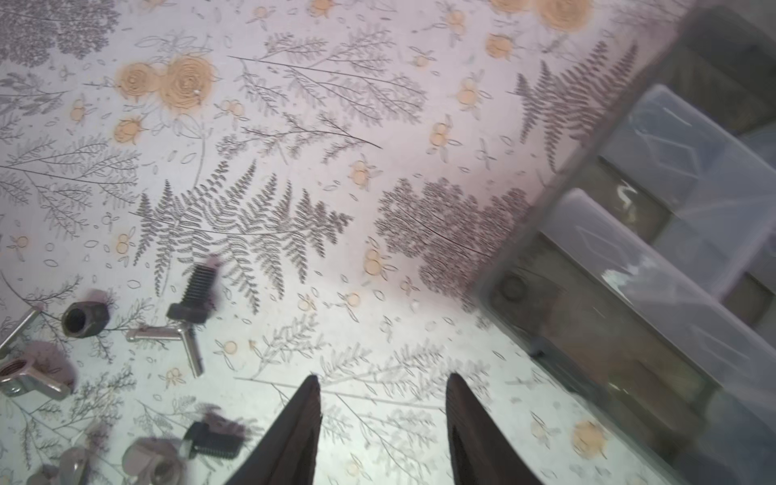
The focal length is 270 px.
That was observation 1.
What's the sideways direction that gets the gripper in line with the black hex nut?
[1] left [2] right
[1]
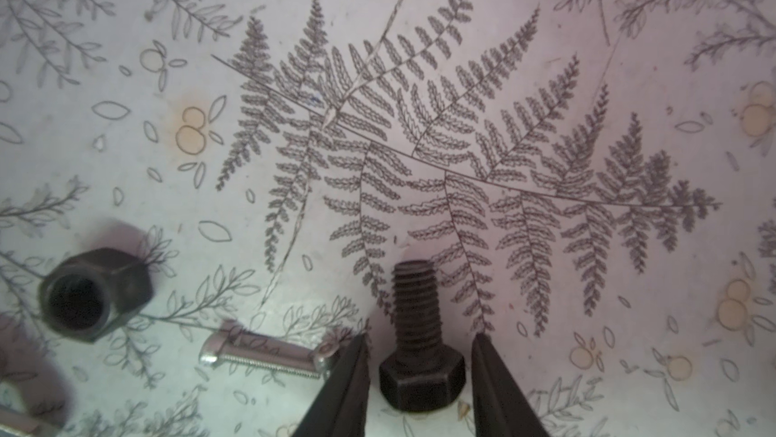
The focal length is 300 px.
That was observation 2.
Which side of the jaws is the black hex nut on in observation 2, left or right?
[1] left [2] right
[1]
